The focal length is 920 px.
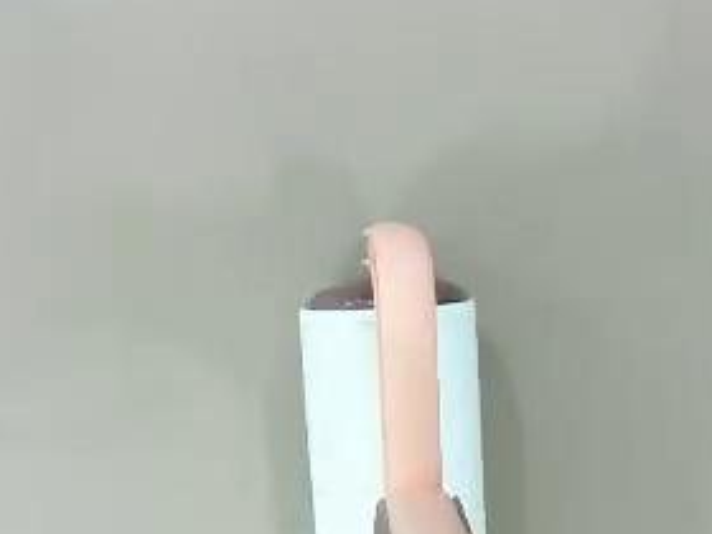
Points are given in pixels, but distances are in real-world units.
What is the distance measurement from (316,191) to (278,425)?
68mm

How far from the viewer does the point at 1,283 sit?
0.891 feet

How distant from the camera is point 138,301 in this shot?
26.7 centimetres

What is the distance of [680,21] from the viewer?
0.809 feet

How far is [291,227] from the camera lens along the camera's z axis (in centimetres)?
26.1

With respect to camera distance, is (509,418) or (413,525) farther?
(509,418)

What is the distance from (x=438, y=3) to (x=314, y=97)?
44mm

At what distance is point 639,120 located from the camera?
9.80 inches

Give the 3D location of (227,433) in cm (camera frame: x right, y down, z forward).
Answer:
(-3.8, 4.8, 26.5)

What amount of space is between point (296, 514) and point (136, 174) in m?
0.110

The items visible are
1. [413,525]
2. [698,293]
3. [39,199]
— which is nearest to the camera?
[413,525]

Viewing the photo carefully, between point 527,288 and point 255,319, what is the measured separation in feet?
0.255

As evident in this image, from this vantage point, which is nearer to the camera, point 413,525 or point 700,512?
point 413,525

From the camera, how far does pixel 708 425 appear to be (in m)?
0.250

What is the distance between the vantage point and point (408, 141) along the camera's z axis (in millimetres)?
256

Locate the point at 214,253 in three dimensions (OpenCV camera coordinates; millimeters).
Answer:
(-41, -4, 264)

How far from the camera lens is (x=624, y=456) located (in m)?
0.253
